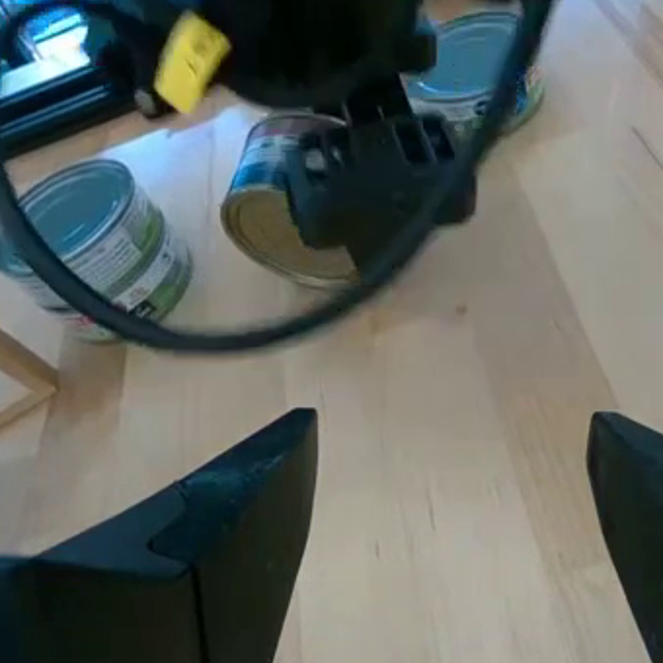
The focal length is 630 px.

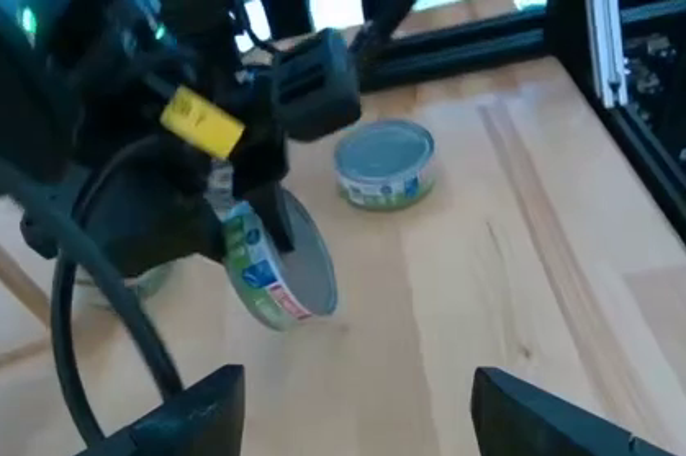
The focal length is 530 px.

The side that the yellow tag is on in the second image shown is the left.
